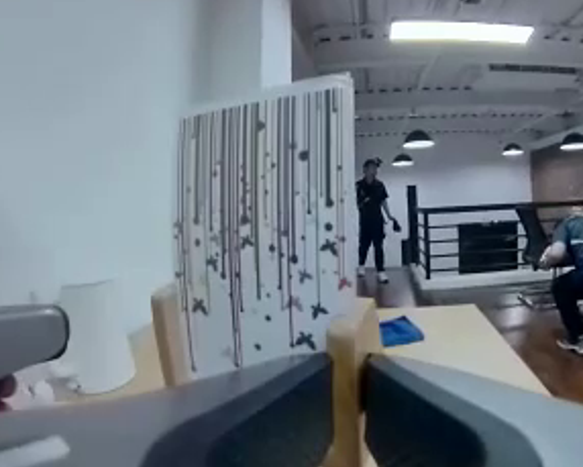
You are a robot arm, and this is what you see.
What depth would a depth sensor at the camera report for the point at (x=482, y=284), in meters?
3.08 m
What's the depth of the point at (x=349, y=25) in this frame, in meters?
2.77 m
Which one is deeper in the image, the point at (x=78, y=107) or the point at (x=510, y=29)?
the point at (x=510, y=29)
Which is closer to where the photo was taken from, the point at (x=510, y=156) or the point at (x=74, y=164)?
the point at (x=74, y=164)
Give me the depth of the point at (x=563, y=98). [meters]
3.18 m
